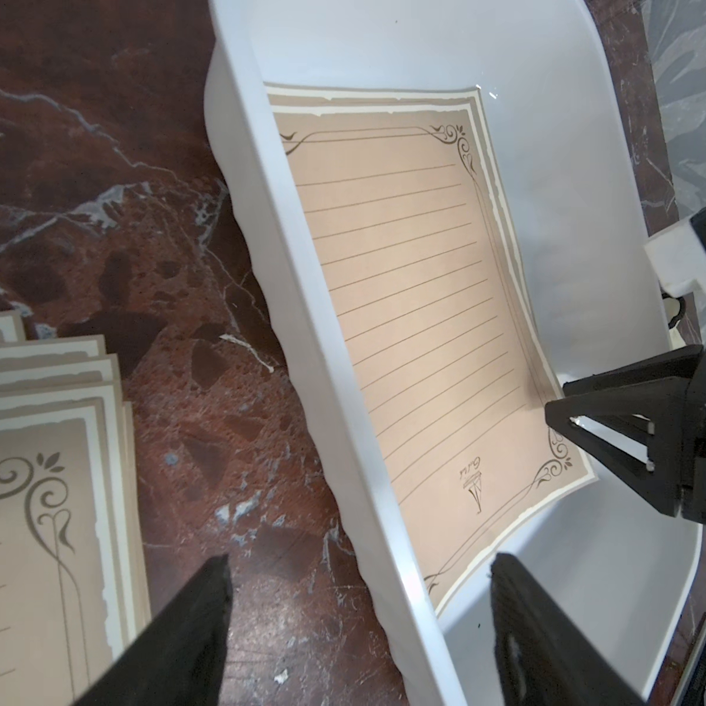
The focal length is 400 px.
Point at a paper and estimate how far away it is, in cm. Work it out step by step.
Position in the image: (392, 165)
Endpoints: (371, 93), (511, 530)
Span in the image = √((511 − 371)² + (530 − 93)²) = 459 px
Actual span ≈ 26.1 cm
Depth = focal length × actual span / span in the image = 400 × 26.1 / 459 = 22.7 cm
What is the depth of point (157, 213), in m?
0.16
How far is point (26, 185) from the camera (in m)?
0.13
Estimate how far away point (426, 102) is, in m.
0.24
